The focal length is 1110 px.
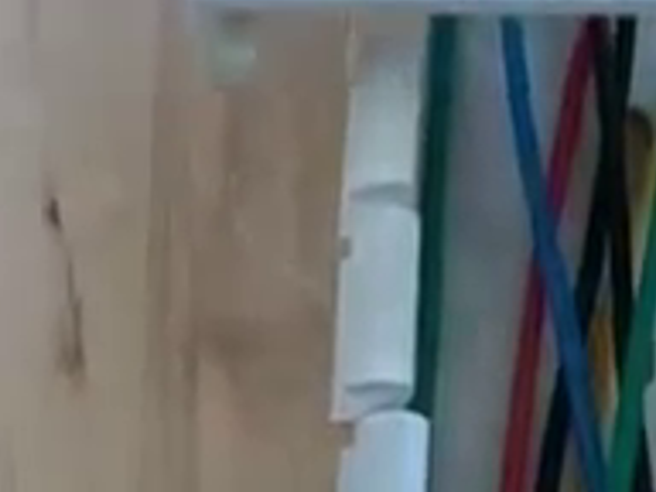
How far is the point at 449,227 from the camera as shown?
12.3 cm

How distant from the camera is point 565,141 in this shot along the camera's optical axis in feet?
0.39

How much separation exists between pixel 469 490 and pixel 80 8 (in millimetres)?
85

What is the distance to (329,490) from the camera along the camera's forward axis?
120 mm

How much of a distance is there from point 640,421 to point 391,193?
0.129 ft

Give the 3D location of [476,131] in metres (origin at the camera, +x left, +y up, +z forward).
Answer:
(-0.017, 0.013, 0.125)

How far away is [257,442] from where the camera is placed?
0.12m

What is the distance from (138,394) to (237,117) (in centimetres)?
3.8

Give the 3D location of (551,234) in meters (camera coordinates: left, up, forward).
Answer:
(-0.024, 0.001, 0.116)

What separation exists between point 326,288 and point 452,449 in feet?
0.09

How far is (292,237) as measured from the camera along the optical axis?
13.6 centimetres

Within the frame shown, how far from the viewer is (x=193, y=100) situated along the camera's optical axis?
0.15m

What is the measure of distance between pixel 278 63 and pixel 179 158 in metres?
0.02

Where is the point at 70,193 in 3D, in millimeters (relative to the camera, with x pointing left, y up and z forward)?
(30, 6, 143)

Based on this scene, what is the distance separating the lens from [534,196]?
0.384 ft

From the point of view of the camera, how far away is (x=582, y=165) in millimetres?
121

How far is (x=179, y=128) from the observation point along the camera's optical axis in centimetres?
14.6

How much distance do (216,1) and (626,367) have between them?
53 mm
